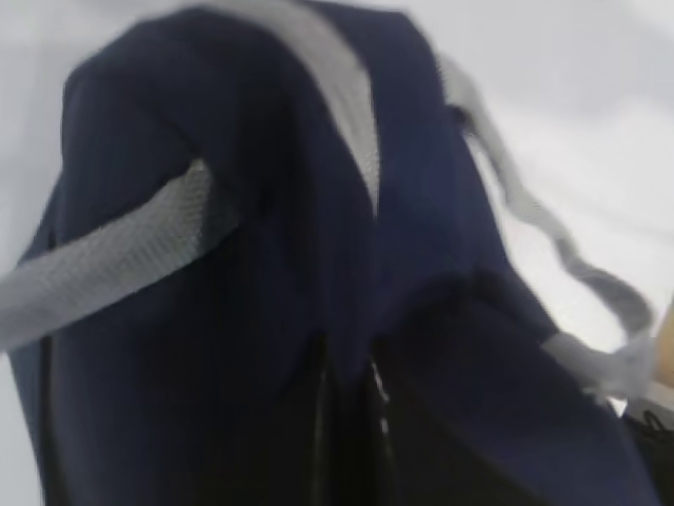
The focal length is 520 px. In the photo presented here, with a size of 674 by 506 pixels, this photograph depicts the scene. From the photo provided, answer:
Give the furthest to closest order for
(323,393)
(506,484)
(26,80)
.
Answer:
(26,80), (323,393), (506,484)

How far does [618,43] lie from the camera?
14.58 inches

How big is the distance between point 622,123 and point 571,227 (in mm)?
89

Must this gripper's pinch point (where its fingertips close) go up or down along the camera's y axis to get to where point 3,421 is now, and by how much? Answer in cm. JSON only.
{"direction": "down", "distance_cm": 6.1}

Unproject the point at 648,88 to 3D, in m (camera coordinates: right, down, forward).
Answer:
(0.224, -0.106, 0.376)

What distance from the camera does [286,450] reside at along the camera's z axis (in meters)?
0.073

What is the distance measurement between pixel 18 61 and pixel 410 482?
0.917ft

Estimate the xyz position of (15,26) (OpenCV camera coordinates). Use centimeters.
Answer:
(-15.7, -10.2, 25.5)

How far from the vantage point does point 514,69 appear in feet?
1.147

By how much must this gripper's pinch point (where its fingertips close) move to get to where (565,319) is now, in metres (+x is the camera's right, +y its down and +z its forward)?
(0.146, 0.023, 0.220)

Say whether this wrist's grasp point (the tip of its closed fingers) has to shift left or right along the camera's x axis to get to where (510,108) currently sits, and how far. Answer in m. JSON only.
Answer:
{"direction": "right", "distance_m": 0.112}

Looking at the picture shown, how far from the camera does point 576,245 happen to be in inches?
13.68

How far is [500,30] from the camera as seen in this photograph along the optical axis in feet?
1.147

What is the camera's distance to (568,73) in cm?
36.0

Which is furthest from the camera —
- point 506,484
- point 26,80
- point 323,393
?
point 26,80

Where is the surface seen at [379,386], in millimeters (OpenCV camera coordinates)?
(8, 27, 92)

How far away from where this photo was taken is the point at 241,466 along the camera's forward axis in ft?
0.226

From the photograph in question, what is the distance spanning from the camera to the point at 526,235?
340 millimetres

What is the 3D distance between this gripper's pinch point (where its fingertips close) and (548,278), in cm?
26.0

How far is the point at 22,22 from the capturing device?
10.06 inches

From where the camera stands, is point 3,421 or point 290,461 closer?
point 290,461

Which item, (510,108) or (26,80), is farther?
(510,108)

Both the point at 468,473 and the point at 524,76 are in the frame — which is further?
the point at 524,76

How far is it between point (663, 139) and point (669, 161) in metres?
0.016
